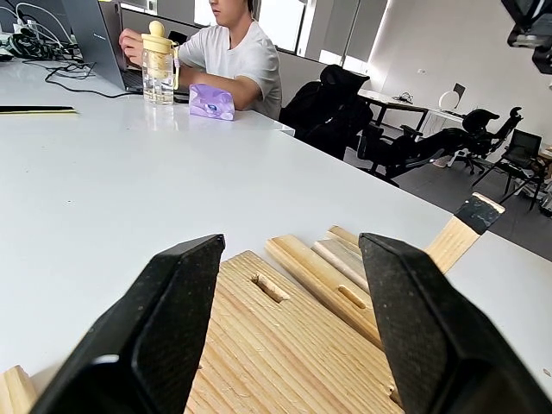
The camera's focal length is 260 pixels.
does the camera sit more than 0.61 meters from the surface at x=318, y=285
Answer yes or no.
No.
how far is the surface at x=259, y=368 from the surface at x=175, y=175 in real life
0.333 meters.
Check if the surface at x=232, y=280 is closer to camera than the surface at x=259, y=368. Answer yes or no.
No.
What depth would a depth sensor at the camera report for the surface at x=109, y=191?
0.335 meters.
